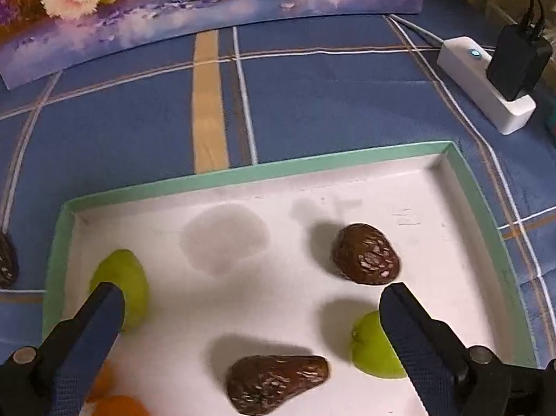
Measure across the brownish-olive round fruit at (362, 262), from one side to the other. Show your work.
True size ≈ 3.3 cm
Opposite edges: (354, 281), (379, 230)
Size in the image = √((379 - 354)² + (281 - 230)²) = 57 px
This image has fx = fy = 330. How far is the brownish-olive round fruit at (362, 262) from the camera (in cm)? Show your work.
Distance from the camera = focal length · true size / size in the image = 330 · 3.3 / 57 = 19.1 cm
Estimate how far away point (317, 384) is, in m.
0.155
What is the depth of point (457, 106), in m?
0.269
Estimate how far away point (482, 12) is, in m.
0.375
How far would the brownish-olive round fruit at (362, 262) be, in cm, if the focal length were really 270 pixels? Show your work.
Distance from the camera = focal length · true size / size in the image = 270 · 3.3 / 57 = 15.6 cm
